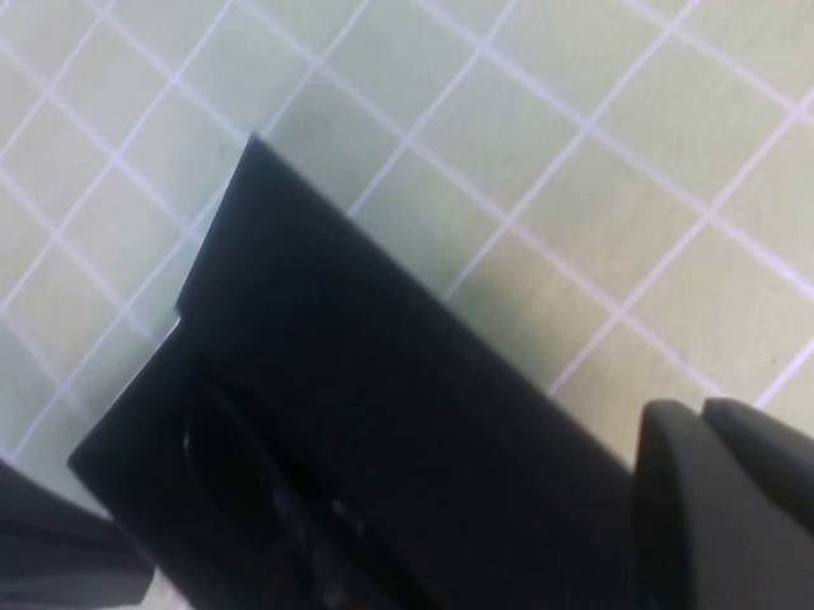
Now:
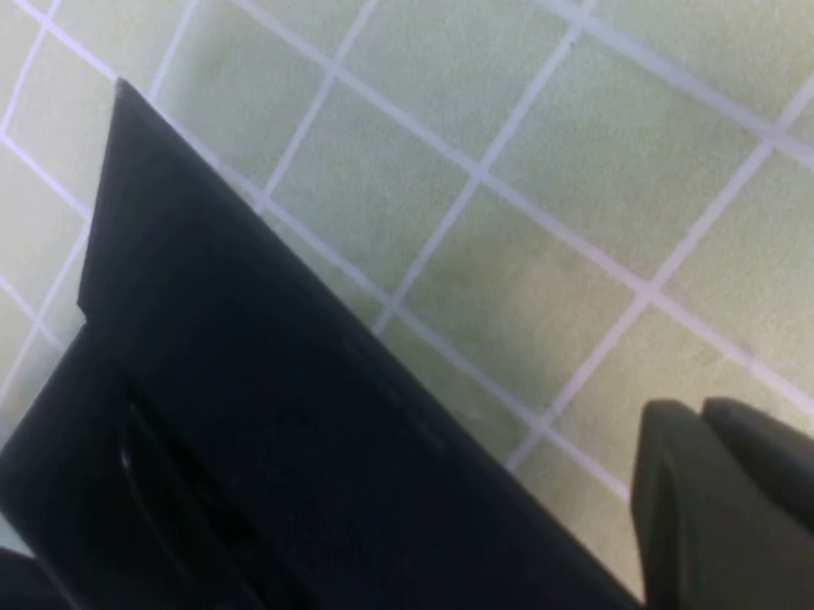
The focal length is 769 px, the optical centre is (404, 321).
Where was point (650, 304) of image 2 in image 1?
[620, 321]
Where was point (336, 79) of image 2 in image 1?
[408, 147]
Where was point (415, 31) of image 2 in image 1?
[471, 121]
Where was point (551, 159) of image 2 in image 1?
[560, 217]
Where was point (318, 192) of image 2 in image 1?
[384, 224]
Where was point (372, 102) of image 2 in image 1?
[433, 165]
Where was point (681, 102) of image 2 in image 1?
[650, 189]
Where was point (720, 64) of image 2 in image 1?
[678, 167]
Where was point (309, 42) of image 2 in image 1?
[390, 119]
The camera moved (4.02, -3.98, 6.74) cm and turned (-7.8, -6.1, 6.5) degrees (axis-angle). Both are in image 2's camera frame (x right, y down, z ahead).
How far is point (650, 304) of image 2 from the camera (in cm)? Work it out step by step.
In image 1: (620, 321)
Lens distortion: small
With the camera's turn undone = (620, 321) rotated by (7.8, 6.1, -6.5) degrees = (707, 183)
Parallax in y = 183 - 304 = -121 px
Pixels from centre = 183 - 321 = -138 px
Depth = (focal length * move down - pixels from centre * move ahead) / parallax = (769 * (-3.98) - (-138) * 6.74) / (-121) = (-3060.62 - (-930.12)) / (-121) = -2130.5 / (-121) = 17.6 cm
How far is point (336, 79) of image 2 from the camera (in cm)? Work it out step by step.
In image 1: (408, 147)
Lens distortion: small
With the camera's turn undone = (408, 147) rotated by (7.8, 6.1, -6.5) degrees = (465, 28)
Parallax in x = 465 - 336 = 129 px
Pixels from centre = 465 - 404 = 61 px
Depth = (focal length * move right - pixels from centre * move ahead) / parallax = (769 * 4.02 - 61 * 6.74) / 129 = (3091.38 - 411.14) / 129 = 2680.24 / 129 = 20.8 cm
